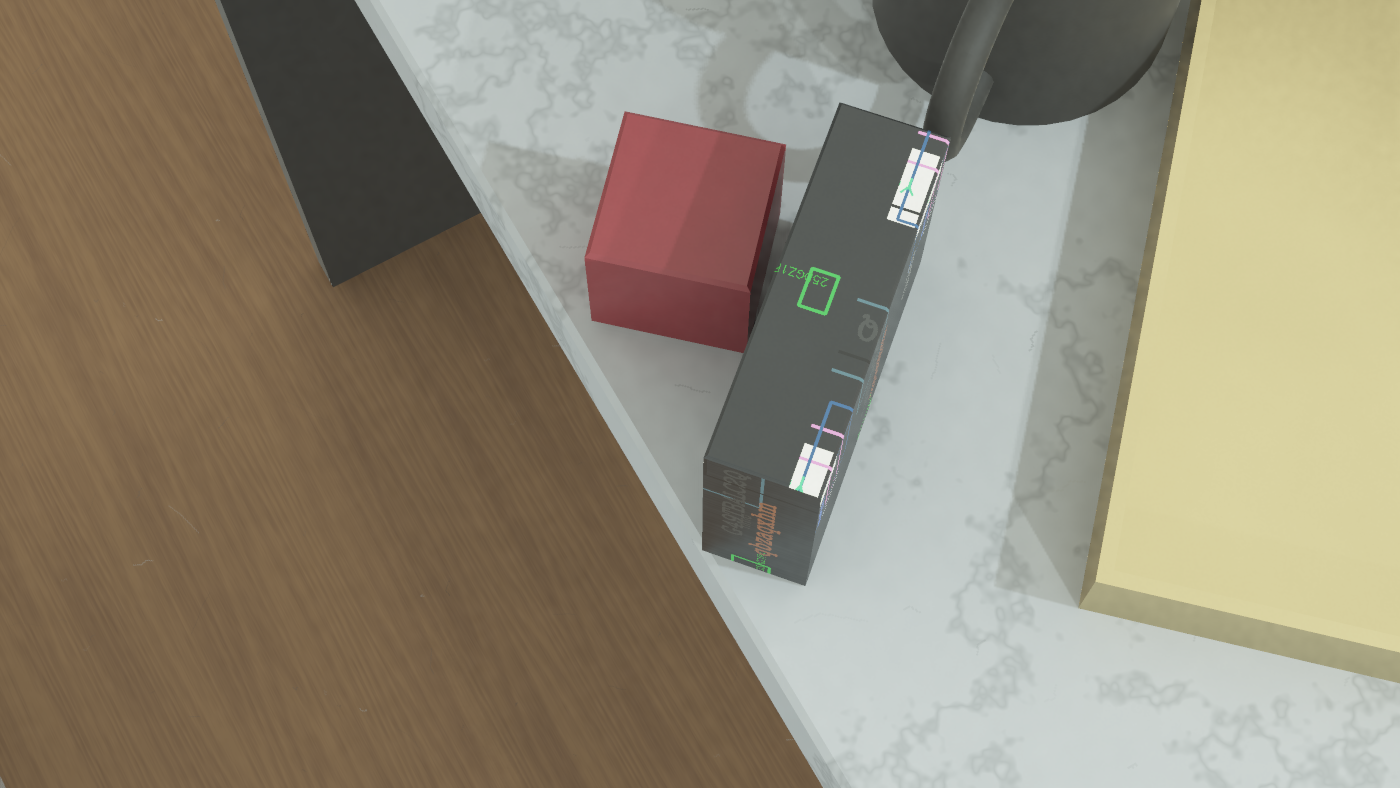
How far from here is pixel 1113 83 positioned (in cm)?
57.4

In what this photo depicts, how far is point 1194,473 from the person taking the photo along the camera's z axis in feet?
1.786

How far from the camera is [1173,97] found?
1.919ft

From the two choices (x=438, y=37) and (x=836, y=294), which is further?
(x=438, y=37)

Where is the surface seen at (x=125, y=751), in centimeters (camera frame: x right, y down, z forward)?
(-32.5, 20.2, 118.9)

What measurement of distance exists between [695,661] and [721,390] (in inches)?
26.43

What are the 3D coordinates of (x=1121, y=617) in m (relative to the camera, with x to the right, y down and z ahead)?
(0.107, 0.057, 0.533)

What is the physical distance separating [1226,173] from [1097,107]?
0.040 metres

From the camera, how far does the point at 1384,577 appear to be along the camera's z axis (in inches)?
21.05

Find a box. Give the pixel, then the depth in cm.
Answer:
(820, 343), 48.2 cm

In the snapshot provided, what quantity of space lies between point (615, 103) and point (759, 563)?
0.141m

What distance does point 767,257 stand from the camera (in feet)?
1.833

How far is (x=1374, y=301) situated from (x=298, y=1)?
612 millimetres

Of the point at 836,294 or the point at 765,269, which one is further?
the point at 765,269

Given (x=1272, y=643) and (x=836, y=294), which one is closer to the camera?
(x=836, y=294)

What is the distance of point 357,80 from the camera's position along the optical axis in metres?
1.106

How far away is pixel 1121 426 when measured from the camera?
0.531 meters

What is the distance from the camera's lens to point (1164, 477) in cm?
54.4
